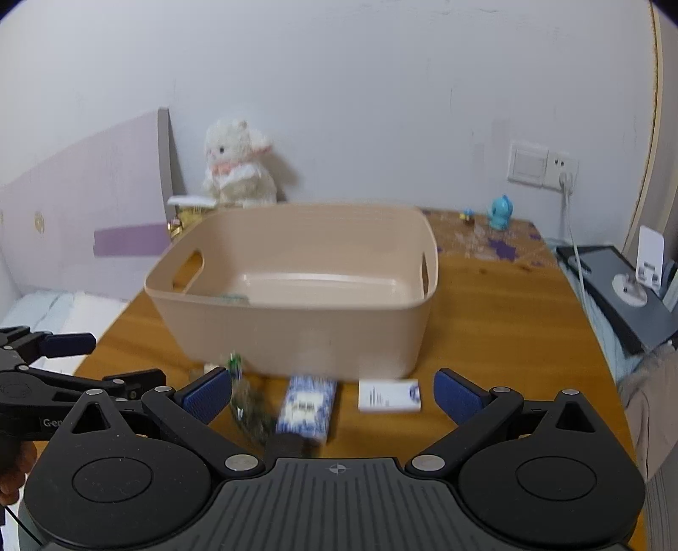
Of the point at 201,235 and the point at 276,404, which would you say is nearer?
the point at 276,404

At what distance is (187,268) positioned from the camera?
1.684ft

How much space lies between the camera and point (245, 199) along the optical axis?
1.892 feet

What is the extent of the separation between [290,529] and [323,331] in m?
0.212

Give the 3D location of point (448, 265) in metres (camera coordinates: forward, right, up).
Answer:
(0.475, 0.171, 0.049)

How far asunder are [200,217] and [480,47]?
2.049ft

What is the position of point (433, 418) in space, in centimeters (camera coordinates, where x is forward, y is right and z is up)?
(27.7, 9.0, -11.6)

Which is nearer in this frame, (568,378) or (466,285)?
(568,378)

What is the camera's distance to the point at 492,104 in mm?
478

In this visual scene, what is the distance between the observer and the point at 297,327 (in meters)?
0.253

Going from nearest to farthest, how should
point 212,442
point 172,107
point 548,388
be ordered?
point 212,442 < point 548,388 < point 172,107

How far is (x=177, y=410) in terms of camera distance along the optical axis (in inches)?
2.95

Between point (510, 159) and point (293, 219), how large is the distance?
467mm

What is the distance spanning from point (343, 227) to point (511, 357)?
264 mm

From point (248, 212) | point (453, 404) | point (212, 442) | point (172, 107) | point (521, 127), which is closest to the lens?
point (212, 442)

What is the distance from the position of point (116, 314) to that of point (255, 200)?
0.610 m

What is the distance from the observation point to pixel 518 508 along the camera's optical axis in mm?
39

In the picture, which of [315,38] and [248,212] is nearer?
[248,212]

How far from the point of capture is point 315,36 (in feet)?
1.493

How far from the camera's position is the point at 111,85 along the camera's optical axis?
53.6 centimetres

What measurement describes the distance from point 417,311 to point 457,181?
47.6 centimetres

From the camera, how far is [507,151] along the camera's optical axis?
0.530 meters

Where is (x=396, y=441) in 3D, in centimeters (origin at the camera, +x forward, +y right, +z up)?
(26.3, 5.2, -13.1)
